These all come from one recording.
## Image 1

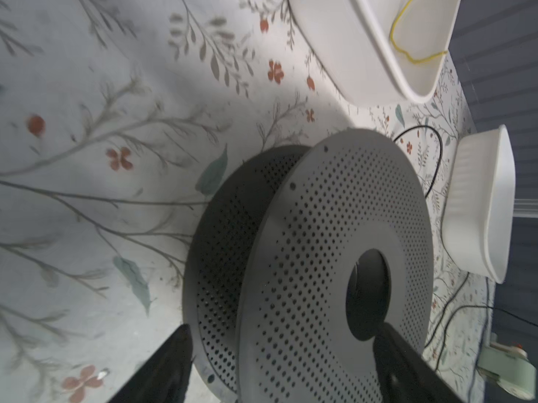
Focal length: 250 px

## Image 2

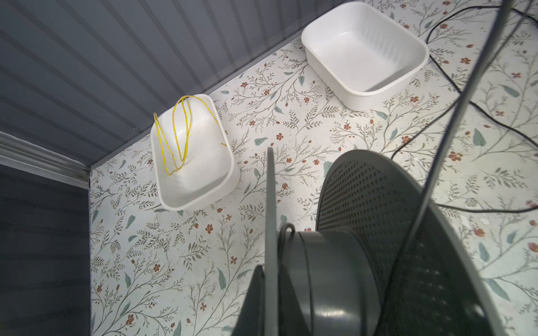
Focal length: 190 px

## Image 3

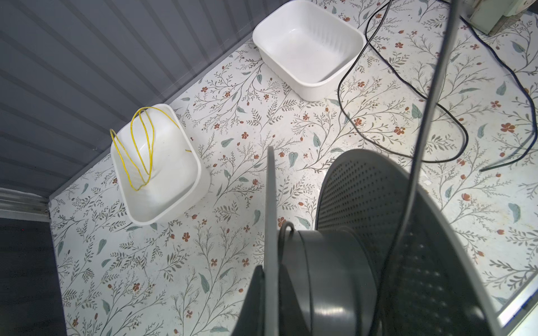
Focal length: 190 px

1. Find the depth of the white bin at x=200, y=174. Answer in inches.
13.8 inches
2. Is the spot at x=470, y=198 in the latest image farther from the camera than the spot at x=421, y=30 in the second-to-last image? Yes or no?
no
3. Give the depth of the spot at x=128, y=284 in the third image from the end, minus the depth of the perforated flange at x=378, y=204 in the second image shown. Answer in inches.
1.1 inches
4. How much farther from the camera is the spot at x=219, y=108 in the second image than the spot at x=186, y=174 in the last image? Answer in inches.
2.9 inches
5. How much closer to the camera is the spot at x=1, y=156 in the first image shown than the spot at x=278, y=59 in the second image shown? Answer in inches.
16.0 inches
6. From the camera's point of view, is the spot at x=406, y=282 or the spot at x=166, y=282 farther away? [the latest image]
the spot at x=166, y=282
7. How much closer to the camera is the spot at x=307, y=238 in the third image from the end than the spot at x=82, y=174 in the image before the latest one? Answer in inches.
17.2 inches
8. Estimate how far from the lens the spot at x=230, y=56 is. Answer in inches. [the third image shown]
21.2 inches
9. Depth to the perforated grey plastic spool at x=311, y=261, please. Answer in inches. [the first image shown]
4.9 inches
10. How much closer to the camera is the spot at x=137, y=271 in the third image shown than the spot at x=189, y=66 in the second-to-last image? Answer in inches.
4.8 inches
